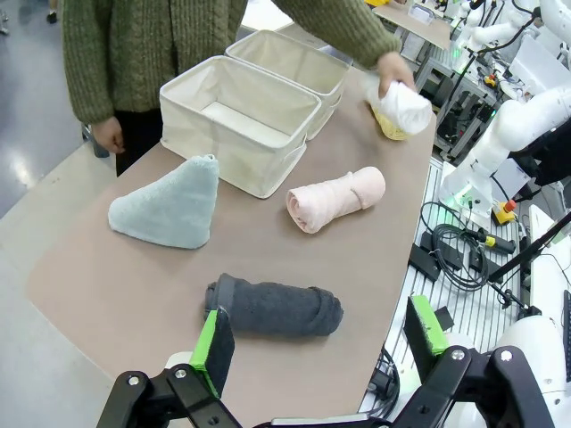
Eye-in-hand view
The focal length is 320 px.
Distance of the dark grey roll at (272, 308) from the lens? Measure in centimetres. Roughly 44.4 centimetres.
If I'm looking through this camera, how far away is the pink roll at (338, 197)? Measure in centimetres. Roughly 59.7 centimetres.
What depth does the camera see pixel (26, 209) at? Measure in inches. Looks like 53.5 inches.
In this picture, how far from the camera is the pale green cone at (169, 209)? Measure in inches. Around 18.4 inches.
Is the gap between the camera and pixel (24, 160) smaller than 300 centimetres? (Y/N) Y
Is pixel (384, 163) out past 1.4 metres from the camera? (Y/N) N
